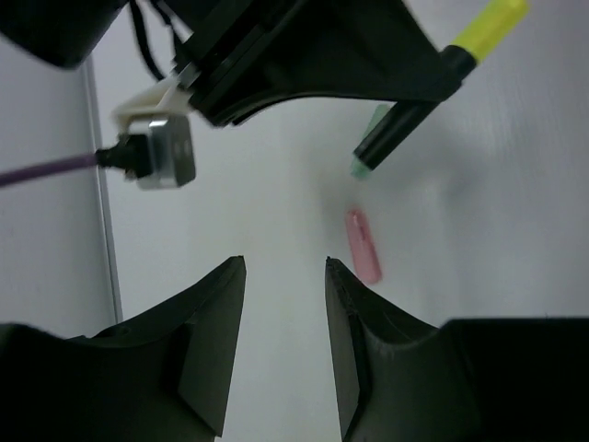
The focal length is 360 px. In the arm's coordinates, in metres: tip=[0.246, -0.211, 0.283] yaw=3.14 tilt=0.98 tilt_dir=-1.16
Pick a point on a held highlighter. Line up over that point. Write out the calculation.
Held highlighter: at (398, 131)
Going straight down, the gripper lands at: (424, 235)
Offset right in the image ≈ 0.032 m (measured parallel to the ground, though from here the point appears left of the landing spot)
Offset up in the image ≈ 0.064 m
Image right, in the arm's axes = (cos(yaw), sin(yaw)) = (cos(3.14), sin(3.14)) = (-1.000, 0.002)
Image up, in the arm's axes = (-sin(yaw), cos(yaw)) = (-0.002, -1.000)
Move = offset right * image right + offset up * image up = 0.032 * (-1.000, 0.002) + 0.064 * (-0.002, -1.000) = (-0.032, -0.064) m
Target = tip + move = (0.246, -0.211) + (-0.032, -0.064) = (0.214, -0.275) m
Distance to move = sqrt((-0.032)^2 + (-0.064)^2) = 0.072 m
Lined up to begin with (within 0.02 m)? 0.072 >= 0.02, so no
